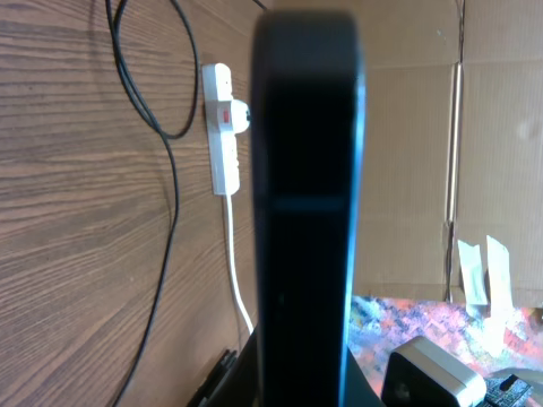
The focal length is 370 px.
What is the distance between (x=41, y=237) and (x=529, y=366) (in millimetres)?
1134

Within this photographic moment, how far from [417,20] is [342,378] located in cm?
94.0

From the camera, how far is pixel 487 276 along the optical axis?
35.04 inches

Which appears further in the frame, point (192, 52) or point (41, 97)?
point (192, 52)

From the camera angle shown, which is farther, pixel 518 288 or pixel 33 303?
pixel 518 288

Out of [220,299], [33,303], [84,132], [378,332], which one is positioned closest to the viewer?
[33,303]

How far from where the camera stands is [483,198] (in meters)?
0.85

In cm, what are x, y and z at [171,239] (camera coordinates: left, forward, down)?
(13.0, 49.6, 4.7)

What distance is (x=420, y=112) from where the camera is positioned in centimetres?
85.8

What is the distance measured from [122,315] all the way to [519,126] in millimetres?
884

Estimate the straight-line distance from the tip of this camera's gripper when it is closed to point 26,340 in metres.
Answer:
0.30

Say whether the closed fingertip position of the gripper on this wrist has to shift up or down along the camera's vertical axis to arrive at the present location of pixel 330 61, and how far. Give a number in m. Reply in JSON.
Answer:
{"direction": "up", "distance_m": 0.052}

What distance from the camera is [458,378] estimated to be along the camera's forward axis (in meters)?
0.17

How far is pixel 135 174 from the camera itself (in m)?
0.43

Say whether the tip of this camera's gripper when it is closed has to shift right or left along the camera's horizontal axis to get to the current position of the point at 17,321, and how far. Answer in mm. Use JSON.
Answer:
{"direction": "left", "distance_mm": 202}

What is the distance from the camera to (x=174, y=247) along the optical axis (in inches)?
19.88

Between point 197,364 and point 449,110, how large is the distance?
2.492 feet

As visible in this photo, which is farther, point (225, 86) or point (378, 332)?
point (378, 332)

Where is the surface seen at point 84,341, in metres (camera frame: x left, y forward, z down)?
(0.175, 0.359, 0.130)

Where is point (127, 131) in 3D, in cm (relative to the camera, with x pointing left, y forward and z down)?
(15.5, 41.2, -7.8)

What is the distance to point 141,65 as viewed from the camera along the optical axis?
433 mm

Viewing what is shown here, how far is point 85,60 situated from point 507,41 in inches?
33.36

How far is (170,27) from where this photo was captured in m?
0.49

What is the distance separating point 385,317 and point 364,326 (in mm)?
66

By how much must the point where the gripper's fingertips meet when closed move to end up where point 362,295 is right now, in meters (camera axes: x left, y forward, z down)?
(-0.247, 0.909, 0.222)

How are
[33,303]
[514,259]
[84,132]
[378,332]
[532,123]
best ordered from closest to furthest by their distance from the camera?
[33,303] < [84,132] < [532,123] < [514,259] < [378,332]

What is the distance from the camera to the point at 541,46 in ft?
2.48
